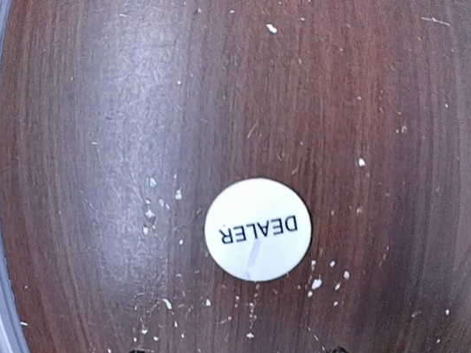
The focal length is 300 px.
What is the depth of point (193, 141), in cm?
12.8
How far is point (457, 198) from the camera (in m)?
0.12
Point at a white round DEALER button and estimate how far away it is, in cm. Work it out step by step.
Position in the image: (258, 223)
Opposite edges: (204, 229), (310, 229)
Size in the image = 310 - 204 = 106 px
Actual size ≈ 4.8 cm
Distance from the camera = focal length · actual size / size in the image = 300 · 4.8 / 106 = 13.6 cm
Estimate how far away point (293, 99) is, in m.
0.12
